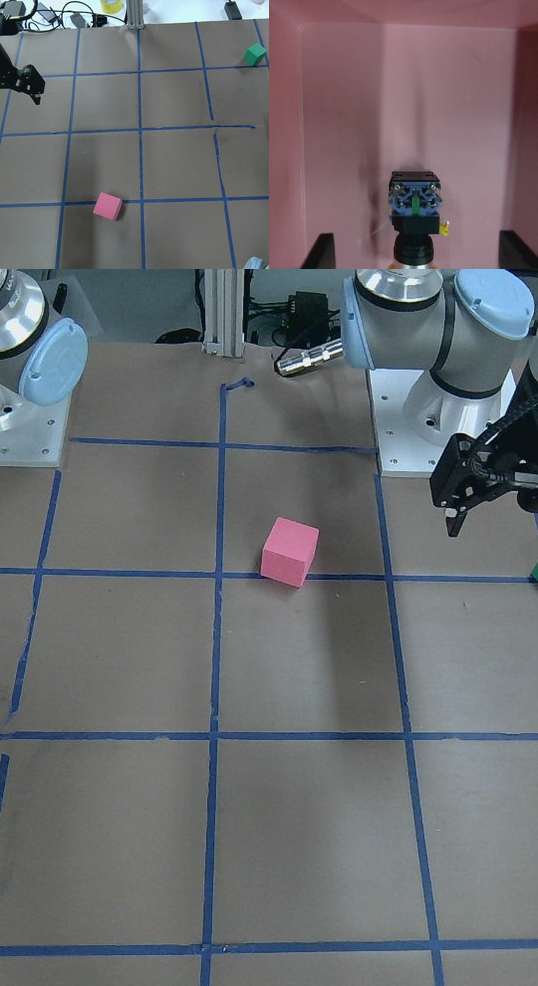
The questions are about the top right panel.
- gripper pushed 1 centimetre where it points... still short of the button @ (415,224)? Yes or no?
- yes
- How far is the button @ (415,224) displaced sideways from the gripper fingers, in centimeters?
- right 0.2 centimetres
